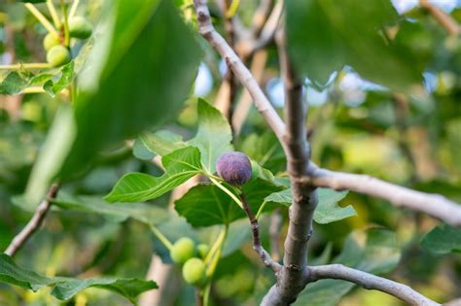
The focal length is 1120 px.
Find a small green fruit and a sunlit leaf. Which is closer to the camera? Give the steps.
Small green fruit: at (195, 271), depth: about 143.3 cm
Sunlit leaf: at (158, 185), depth: about 124.0 cm
Comparison: 124.0 < 143.3
Closer to the camera: sunlit leaf
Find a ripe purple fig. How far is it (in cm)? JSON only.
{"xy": [233, 168], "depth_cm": 118.4}
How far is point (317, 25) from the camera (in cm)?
82.3
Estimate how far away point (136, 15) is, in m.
0.820
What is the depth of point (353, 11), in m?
0.829
